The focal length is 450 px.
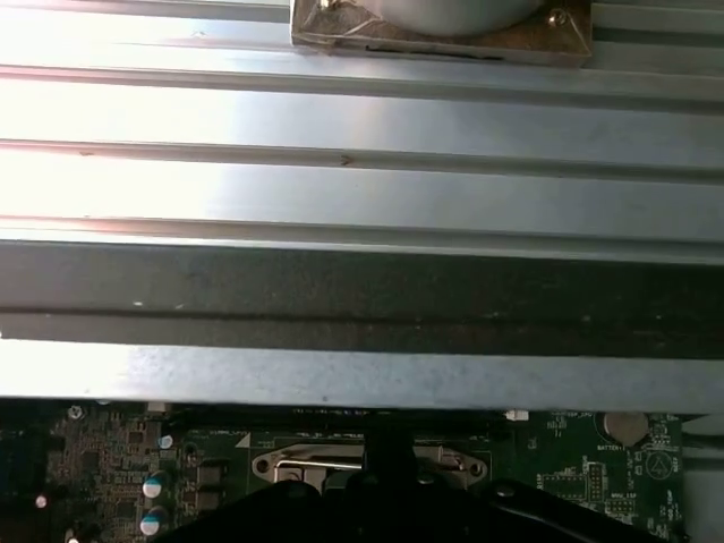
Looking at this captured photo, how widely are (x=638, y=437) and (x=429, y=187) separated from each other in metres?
0.151

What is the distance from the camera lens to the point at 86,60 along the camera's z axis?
233 mm

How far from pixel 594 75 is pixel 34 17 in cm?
30.1

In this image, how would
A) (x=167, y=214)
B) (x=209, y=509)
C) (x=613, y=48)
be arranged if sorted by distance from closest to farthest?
1. (x=209, y=509)
2. (x=167, y=214)
3. (x=613, y=48)

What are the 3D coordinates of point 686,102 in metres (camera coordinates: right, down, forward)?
(0.178, -0.093, 0.247)

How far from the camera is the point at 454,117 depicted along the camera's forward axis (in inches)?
9.43

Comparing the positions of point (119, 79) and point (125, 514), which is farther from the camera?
point (119, 79)

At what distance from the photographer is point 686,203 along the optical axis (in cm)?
24.0

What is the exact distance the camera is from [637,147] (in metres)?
0.242

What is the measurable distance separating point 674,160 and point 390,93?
0.517ft

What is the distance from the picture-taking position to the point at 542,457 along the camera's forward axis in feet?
0.656

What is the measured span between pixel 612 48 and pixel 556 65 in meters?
0.035

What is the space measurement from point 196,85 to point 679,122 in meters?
0.261

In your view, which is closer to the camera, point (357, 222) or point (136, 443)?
point (136, 443)

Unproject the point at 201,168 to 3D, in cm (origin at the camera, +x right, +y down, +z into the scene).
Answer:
(-8.3, -5.3, 23.0)

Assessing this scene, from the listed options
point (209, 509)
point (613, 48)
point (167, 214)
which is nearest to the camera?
point (209, 509)

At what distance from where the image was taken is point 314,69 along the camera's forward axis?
239mm

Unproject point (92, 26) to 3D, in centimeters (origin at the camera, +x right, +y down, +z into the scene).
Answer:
(-14.3, -13.0, 23.6)

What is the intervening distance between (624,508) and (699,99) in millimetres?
218

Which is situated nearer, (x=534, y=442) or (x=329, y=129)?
(x=534, y=442)

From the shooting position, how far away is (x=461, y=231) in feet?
0.764

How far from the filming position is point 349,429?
19.7 cm

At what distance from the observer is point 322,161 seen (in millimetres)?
236
